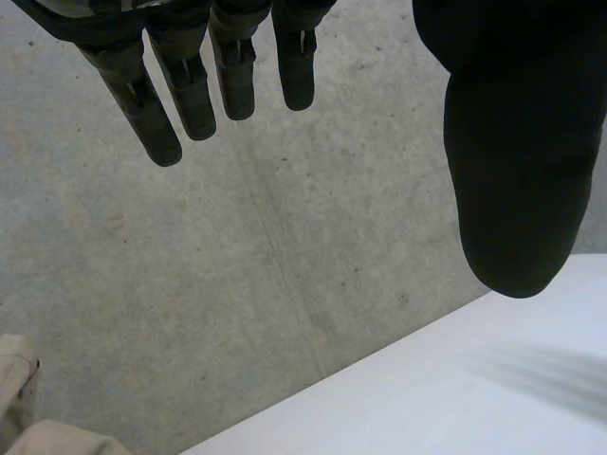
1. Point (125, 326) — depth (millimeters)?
Around 630 mm.
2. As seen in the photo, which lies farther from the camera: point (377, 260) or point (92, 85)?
Point (377, 260).
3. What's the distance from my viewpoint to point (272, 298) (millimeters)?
Around 704 mm.
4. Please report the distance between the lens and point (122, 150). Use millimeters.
Around 651 mm.
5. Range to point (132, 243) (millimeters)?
Around 644 mm.
